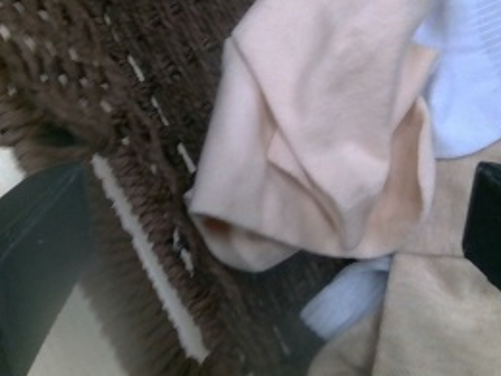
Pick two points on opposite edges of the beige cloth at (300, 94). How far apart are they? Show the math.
Actual size ≈ 8.2 cm
Opposite edges: (218, 93), (418, 96)
Size in pixels = sqrt((418 - 218)^2 + (96 - 93)^2) = 200 px
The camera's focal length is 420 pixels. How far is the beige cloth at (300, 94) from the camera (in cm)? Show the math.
Depth = focal length * actual size / size in pixels = 420 * 8.2 / 200 = 17.2 cm
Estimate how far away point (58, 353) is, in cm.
21.5
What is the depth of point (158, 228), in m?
0.148
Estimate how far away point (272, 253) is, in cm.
16.9
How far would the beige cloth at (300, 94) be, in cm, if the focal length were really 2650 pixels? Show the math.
Depth = focal length * actual size / size in pixels = 2650 * 8.2 / 200 = 108.6 cm
